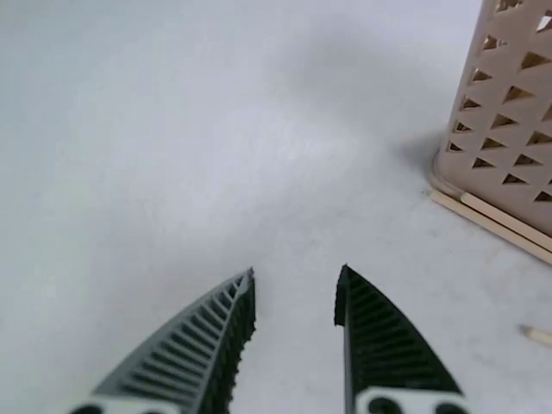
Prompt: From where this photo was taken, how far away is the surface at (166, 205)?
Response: 27.0 cm

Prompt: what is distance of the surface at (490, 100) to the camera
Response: 17.3 cm

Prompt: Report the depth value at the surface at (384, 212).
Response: 23.3 cm

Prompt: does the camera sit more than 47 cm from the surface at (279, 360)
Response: no

